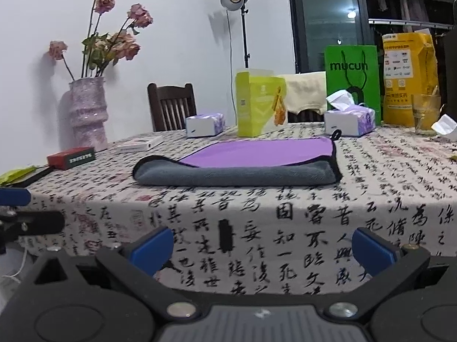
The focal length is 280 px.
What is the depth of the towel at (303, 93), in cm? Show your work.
Actual span ≈ 23.4 cm
Opposite edges: (302, 73), (305, 109)
Span in pixels = √((305 - 302)² + (109 - 73)²) = 36 px
Distance = focal length × actual span / span in pixels = 280 × 23.4 / 36 = 182.0 cm
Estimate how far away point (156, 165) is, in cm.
39.7
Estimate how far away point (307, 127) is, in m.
0.903
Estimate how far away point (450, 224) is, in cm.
25.0
